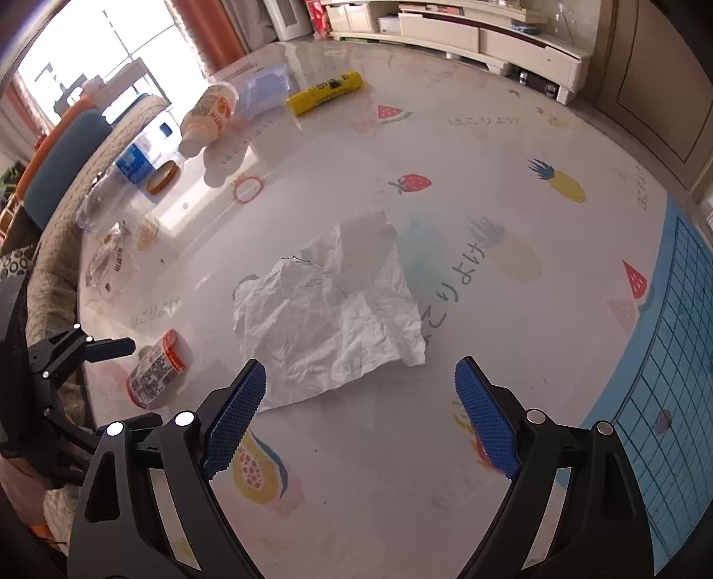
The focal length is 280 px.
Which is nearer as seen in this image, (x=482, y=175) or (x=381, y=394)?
(x=381, y=394)

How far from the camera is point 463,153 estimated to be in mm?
217

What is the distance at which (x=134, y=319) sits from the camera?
8.57 inches

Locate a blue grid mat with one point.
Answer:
(669, 356)

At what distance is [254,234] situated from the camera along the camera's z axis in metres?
0.221

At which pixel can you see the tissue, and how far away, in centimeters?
[329, 311], 17.5 centimeters

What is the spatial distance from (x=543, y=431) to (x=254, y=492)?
179 millimetres

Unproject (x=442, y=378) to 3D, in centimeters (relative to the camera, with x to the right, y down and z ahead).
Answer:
(4.9, 5.2, 15.2)

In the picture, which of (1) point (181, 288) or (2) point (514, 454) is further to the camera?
(1) point (181, 288)

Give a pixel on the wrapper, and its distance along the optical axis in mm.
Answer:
(156, 374), 168 mm

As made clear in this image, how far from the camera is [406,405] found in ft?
0.494

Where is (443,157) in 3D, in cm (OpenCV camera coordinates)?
(7.5, -12.0, 21.8)

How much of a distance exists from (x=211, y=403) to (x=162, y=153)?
0.514 metres

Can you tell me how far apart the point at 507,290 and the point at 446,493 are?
136 mm

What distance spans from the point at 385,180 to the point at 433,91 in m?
0.180

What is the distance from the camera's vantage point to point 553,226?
0.175 m

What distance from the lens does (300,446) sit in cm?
15.0

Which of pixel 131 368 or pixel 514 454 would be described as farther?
pixel 131 368

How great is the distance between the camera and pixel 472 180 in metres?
0.203

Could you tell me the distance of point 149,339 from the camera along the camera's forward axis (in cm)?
20.3
